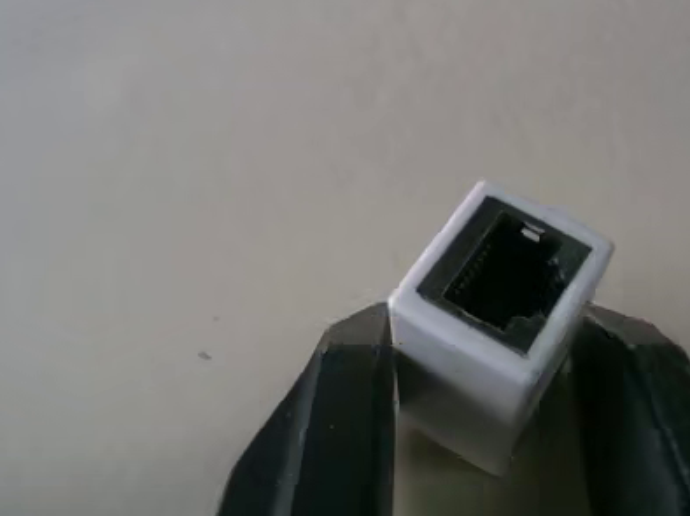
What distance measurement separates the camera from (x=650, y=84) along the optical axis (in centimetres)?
13.0

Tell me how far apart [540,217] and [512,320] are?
0.01 metres

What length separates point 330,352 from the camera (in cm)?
8.8

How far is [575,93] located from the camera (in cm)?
13.1

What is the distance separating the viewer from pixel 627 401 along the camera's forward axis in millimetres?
77

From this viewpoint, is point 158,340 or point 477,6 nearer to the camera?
point 158,340

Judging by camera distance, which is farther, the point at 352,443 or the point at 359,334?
the point at 359,334

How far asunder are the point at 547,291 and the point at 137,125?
9.0cm

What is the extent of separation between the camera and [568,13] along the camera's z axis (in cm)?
14.3

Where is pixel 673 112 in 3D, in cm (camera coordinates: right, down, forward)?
(6.2, -2.8, 12.6)

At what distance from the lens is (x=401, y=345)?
90 mm

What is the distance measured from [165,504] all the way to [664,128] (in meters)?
0.11

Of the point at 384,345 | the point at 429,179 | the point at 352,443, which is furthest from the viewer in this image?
the point at 429,179

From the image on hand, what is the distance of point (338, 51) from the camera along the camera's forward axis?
0.478ft

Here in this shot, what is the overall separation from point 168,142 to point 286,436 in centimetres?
7.9

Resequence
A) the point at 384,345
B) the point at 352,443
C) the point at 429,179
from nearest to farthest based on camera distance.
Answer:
the point at 352,443 → the point at 384,345 → the point at 429,179

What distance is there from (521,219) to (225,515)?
4.8 centimetres

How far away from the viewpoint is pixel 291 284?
11.1 centimetres

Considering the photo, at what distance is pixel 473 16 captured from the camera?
14.6 centimetres

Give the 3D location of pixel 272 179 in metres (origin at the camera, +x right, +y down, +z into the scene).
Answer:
(-0.013, -0.014, 0.126)

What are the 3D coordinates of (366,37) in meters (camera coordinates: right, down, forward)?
(0.005, -0.046, 0.147)

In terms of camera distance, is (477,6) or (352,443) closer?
(352,443)

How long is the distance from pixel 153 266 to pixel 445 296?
5.5 centimetres
